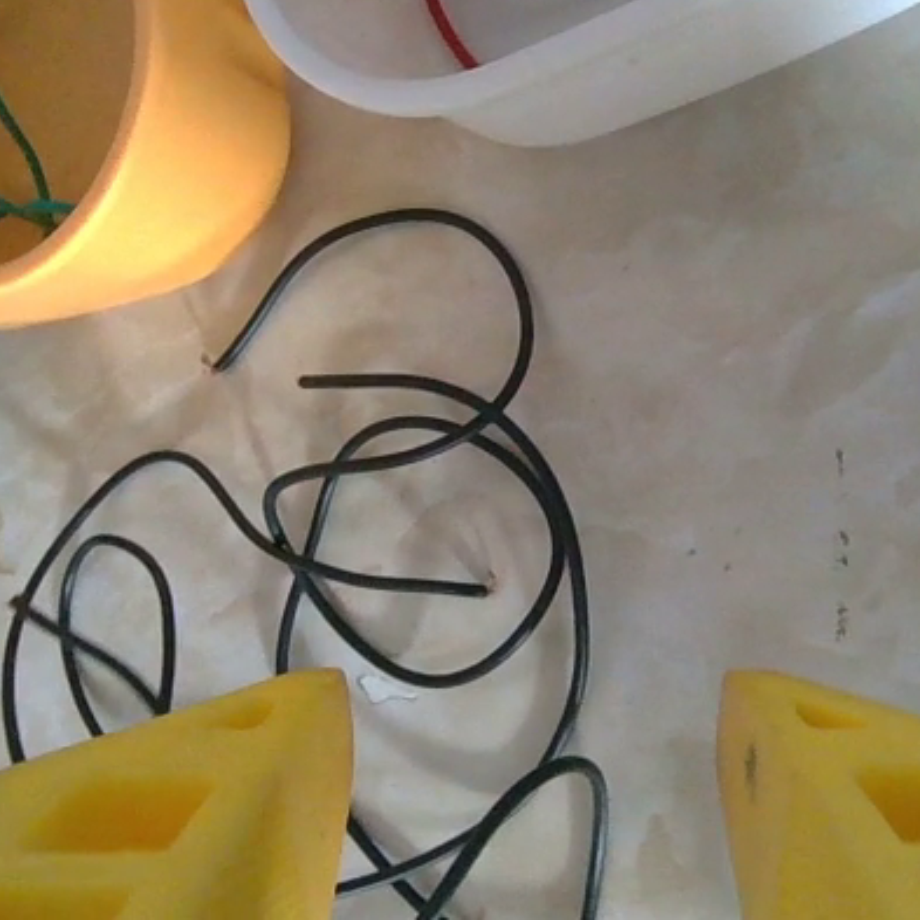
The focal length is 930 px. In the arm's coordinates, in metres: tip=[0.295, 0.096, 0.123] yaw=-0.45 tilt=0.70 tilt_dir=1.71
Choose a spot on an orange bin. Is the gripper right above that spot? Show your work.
Orange bin: at (167, 83)
Spot straight below the gripper: (758, 591)
Gap right in the image ≈ -0.106 m
Gap up in the image ≈ 0.107 m
Image right, in the arm's axes = (cos(yaw), sin(yaw)) = (cos(-0.45), sin(-0.45)) = (0.900, -0.435)
Image up, in the arm's axes = (-sin(yaw), cos(yaw)) = (0.435, 0.900)
Move = gap right × image right + gap up × image up = -0.106 × (0.900, -0.435) + 0.107 × (0.435, 0.900) = (-0.049, 0.142) m
Target = tip + move = (0.295, 0.096) + (-0.049, 0.142) = (0.246, 0.238) m
Distance to move = √((-0.049)² + 0.142²) = 0.150 m
Lined up (within 0.02 m)? 0.150 ≥ 0.02, so no
